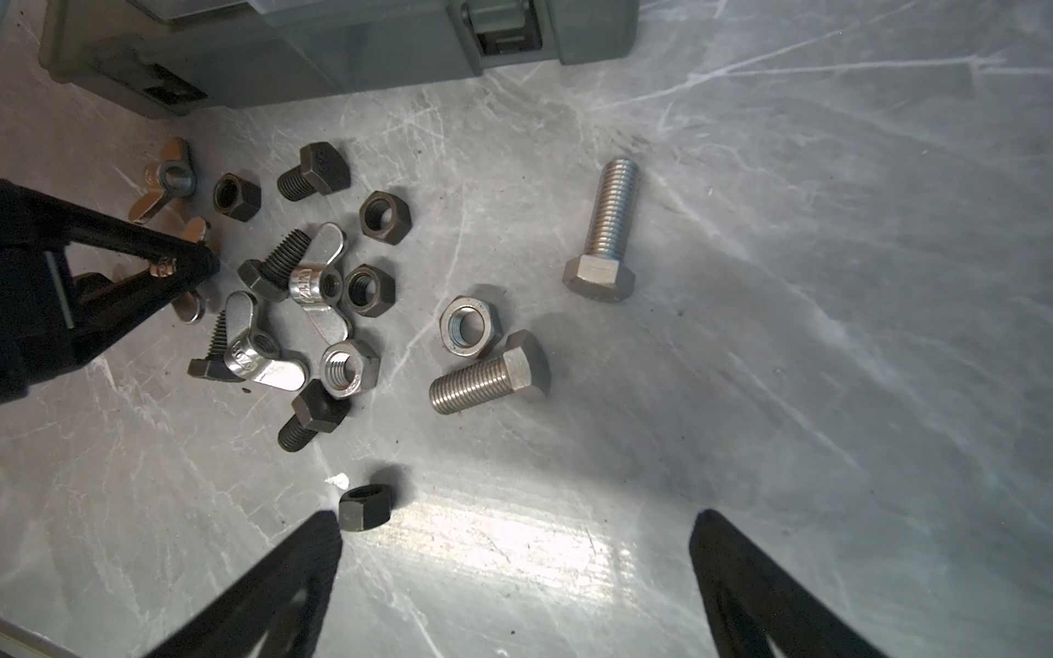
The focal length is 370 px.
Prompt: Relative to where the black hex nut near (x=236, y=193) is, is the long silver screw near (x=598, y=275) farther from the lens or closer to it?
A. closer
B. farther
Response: A. closer

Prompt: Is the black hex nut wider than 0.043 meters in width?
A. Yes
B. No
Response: B. No

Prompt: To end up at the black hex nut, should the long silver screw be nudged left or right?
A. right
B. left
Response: B. left

